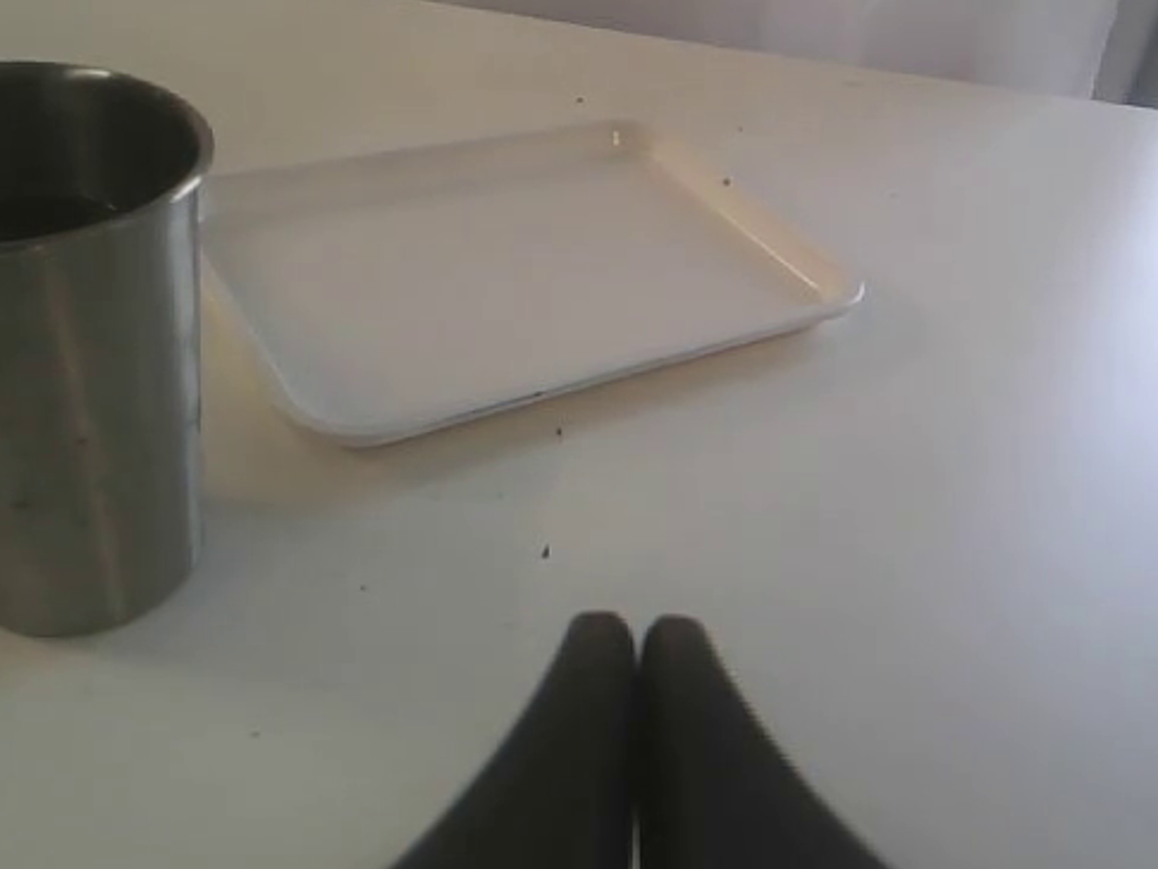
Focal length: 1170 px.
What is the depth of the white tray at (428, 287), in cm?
48.3
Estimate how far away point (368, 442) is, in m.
0.371
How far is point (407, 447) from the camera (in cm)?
38.2
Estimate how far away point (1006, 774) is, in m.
0.304
